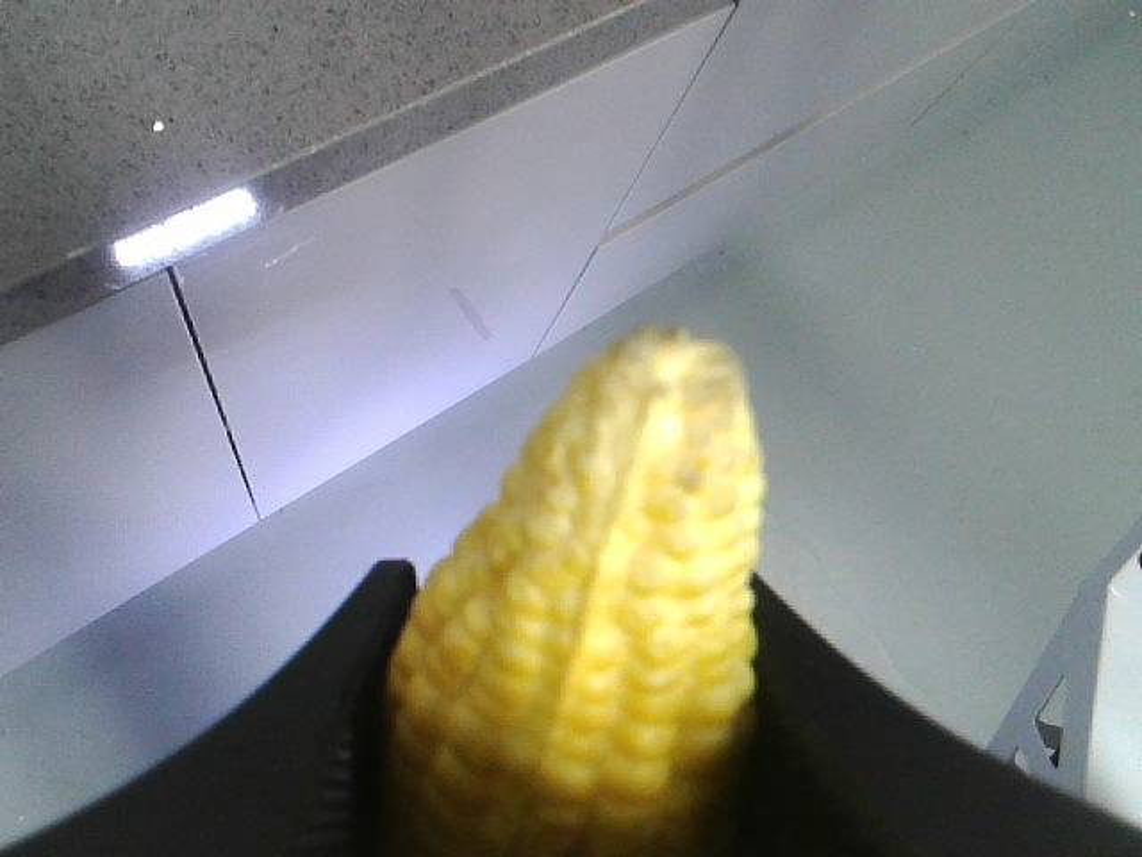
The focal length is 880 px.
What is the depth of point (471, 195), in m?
0.59
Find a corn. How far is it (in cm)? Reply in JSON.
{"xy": [573, 677], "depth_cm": 8.5}
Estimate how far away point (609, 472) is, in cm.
8.6
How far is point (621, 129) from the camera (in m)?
0.67
